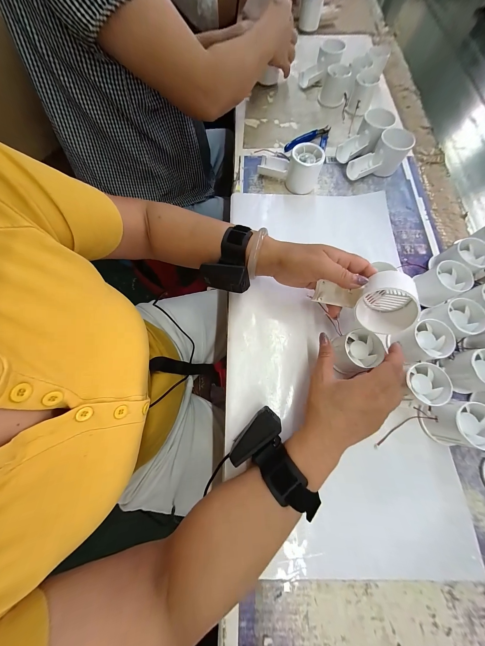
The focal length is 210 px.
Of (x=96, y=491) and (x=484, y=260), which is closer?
(x=96, y=491)

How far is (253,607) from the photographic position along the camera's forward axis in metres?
0.225

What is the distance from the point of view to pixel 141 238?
0.309 metres

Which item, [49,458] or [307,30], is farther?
[307,30]

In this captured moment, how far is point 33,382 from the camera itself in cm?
15.7

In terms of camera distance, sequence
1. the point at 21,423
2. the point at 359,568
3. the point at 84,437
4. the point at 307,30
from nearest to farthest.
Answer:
the point at 21,423, the point at 84,437, the point at 359,568, the point at 307,30

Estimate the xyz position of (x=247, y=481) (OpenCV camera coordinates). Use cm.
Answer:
(0.6, 16.9, 22.3)

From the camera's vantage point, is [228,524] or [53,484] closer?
[53,484]

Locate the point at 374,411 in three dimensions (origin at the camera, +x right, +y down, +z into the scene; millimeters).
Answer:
(141, 94, 223)

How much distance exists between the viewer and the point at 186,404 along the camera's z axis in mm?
425

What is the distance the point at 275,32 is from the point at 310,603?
0.849 meters

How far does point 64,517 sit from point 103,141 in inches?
24.50

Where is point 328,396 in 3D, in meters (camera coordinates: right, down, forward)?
(0.095, 0.081, 0.230)

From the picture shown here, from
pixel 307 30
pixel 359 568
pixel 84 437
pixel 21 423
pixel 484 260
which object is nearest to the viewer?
pixel 21 423

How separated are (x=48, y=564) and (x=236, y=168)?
0.585 metres

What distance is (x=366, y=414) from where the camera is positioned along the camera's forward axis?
0.221m

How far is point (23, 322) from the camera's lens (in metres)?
0.155

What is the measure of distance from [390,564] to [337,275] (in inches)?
12.98

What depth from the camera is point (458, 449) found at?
0.273 metres

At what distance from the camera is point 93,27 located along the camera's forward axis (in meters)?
0.280

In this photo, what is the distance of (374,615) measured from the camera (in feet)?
0.731

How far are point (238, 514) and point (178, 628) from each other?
9.3 centimetres

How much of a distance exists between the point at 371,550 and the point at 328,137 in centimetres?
69.4
